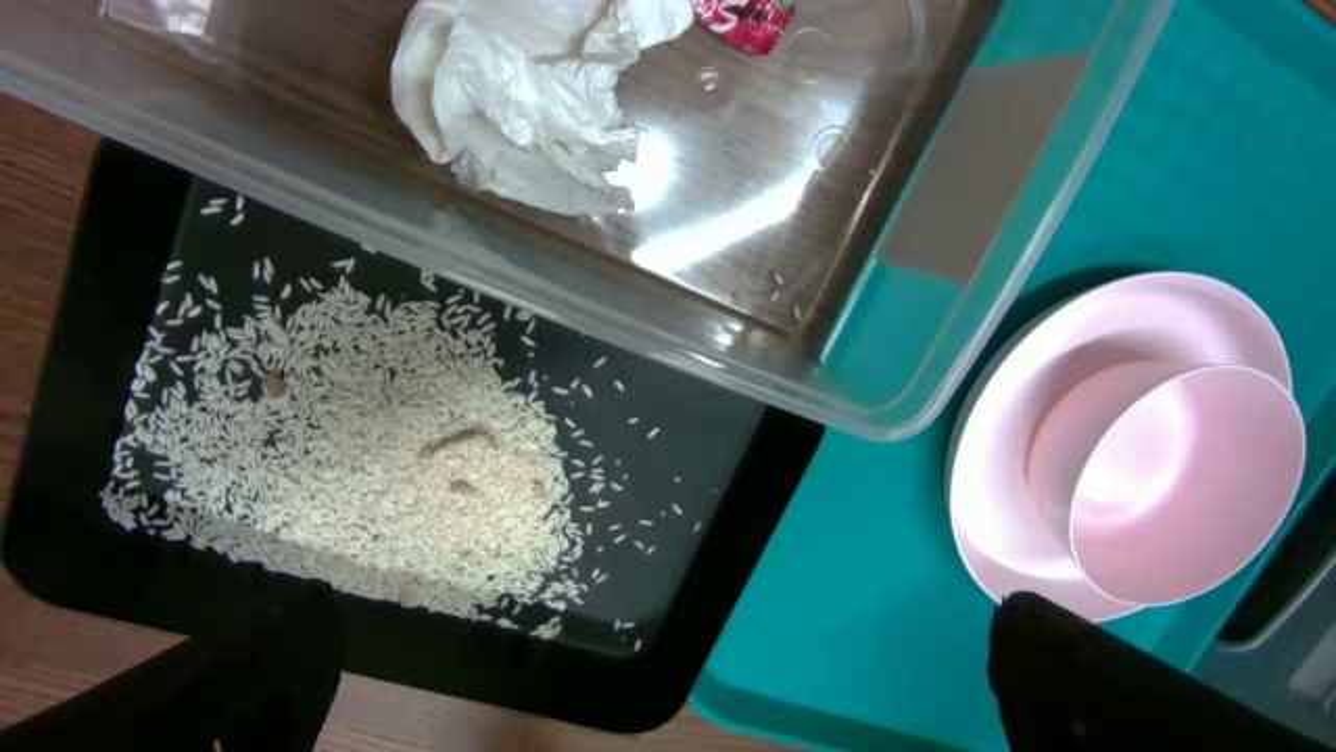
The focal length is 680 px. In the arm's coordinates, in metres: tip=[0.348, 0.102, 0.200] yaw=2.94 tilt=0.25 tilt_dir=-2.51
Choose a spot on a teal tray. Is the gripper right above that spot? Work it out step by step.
Teal tray: pixel (850, 650)
Spot straight below the gripper: (586, 330)
Gap right in the image ≈ 0.138 m
Gap up in the image ≈ -0.180 m
Image right, in the arm's axes = (cos(yaw), sin(yaw)) = (cos(2.94), sin(2.94)) = (-0.980, 0.200)
Image up, in the arm's axes = (-sin(yaw), cos(yaw)) = (-0.200, -0.980)
Move = gap right * image right + gap up * image up = 0.138 * (-0.980, 0.200) + (-0.180) * (-0.200, -0.980) = (-0.099, 0.204) m
Goal = tip + move = (0.348, 0.102) + (-0.099, 0.204) = (0.249, 0.306) m
Distance to move = sqrt((-0.099)^2 + 0.204^2) = 0.227 m
Lined up (within 0.02 m)? 0.227 >= 0.02, so no
